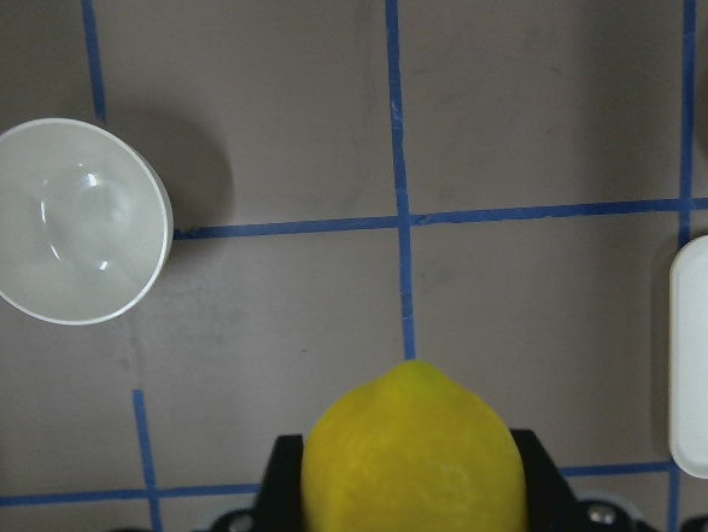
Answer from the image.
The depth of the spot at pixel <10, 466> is 53 centimeters.
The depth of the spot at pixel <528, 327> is 49 centimeters.
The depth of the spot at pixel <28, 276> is 45 centimeters.
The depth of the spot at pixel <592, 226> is 47 centimeters.
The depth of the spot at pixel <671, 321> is 48 centimeters.
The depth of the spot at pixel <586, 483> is 52 centimeters.
